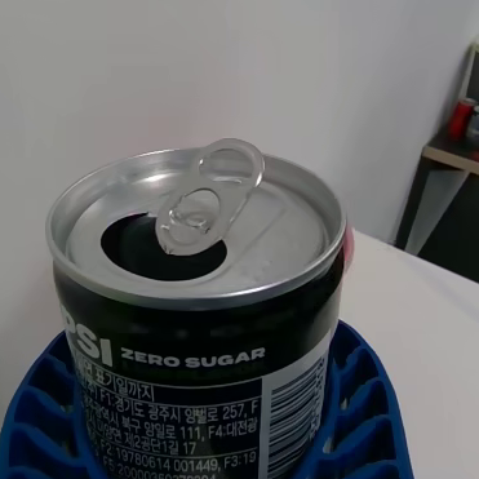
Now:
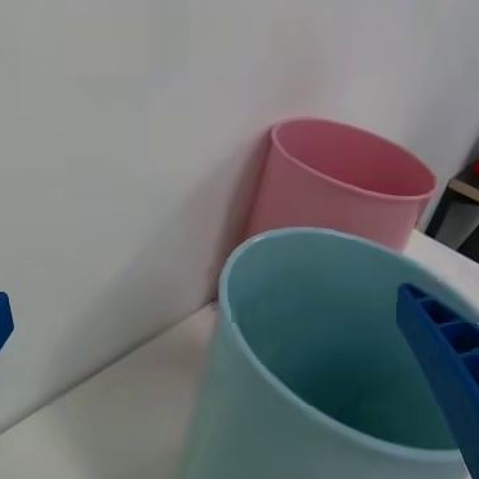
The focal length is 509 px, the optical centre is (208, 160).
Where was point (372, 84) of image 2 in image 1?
[281, 91]
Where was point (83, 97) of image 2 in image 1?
out of view
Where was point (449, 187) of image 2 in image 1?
[424, 156]
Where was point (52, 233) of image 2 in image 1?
out of view
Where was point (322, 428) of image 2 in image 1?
out of view
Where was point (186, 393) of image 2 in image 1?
out of view
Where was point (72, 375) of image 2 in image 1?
out of view
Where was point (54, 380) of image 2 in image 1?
out of view
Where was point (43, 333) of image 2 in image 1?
out of view
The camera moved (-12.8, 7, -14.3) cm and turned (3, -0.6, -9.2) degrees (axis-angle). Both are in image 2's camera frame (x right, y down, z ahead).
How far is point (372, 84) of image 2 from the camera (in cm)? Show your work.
In image 1: (281, 91)
Lens distortion: small
Without the rotation = (281, 91) rotated by (-3, 0.6, 9.2) degrees = (294, 131)
Shift in x = 294 - 372 = -78 px
Pixels from centre = 294 - 208 = 86 px
Depth = (focal length * move right - pixels from centre * move ahead) / shift = (509 * (-12.8) - 86 * (-14.3)) / (-78) = (-6515.2 - (-1229.8)) / (-78) = -5285.4 / (-78) = 67.8 cm
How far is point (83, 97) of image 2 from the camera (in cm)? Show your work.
In image 1: out of view, so can't triangulate
Depth by eye: about 32.1 cm
